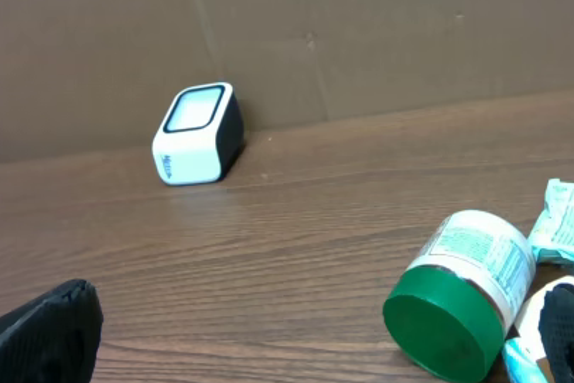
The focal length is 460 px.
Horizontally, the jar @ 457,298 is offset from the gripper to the right.
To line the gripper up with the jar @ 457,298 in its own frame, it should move 7.0 centimetres to the right and 10.9 centimetres down.
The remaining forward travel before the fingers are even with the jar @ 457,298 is 11.5 centimetres.
